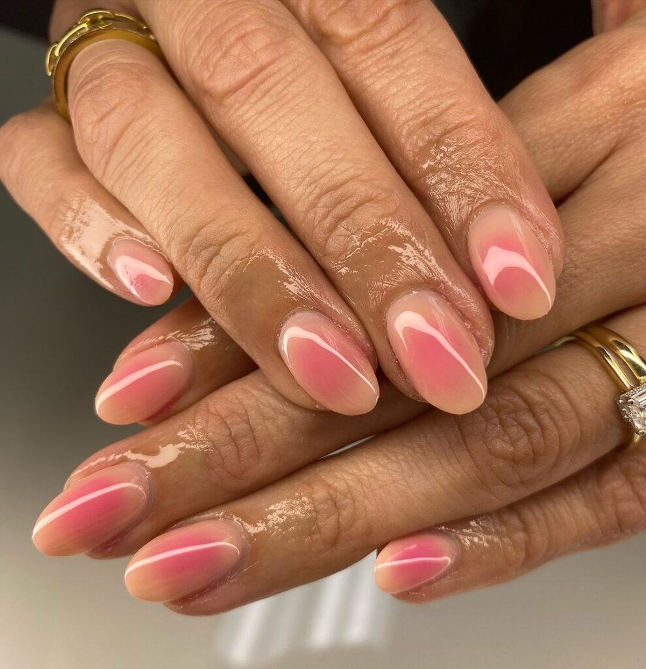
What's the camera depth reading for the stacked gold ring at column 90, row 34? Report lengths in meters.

Somewhere near 0.157m.

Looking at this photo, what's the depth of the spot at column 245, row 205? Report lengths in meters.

It's 0.137m away.

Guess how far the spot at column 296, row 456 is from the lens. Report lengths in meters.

0.144m.

